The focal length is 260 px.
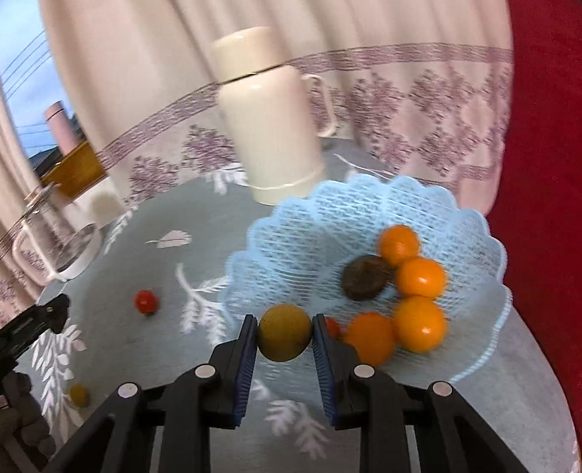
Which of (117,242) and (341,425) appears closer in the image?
(341,425)

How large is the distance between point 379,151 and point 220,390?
1.903 feet

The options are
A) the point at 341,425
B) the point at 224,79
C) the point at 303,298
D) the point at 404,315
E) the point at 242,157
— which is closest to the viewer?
the point at 341,425

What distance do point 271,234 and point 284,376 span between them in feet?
0.421

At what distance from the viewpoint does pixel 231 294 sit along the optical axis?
0.192m

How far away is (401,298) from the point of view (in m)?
0.197

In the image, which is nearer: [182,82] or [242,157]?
[242,157]

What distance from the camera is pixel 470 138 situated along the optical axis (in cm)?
62.5

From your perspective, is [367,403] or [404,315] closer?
[367,403]

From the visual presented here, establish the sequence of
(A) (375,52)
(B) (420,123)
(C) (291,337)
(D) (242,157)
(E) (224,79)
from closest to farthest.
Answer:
(C) (291,337)
(E) (224,79)
(D) (242,157)
(A) (375,52)
(B) (420,123)

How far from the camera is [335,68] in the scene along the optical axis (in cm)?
48.8

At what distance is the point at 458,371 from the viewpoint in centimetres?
10.5

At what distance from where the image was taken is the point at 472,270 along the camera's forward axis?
166 mm

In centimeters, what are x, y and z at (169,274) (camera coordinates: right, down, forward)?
(-15.8, 4.7, 30.9)

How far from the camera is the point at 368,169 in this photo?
367 mm

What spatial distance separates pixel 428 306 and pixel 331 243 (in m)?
0.125

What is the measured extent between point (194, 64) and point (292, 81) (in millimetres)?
288

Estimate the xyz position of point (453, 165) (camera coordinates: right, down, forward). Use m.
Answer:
(0.467, -0.212, 0.622)

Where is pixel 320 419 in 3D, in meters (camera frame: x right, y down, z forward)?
(0.021, 0.124, 0.144)

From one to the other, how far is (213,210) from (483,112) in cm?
79.7

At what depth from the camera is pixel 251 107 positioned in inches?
11.20

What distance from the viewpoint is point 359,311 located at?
201mm

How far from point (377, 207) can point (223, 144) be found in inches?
16.17
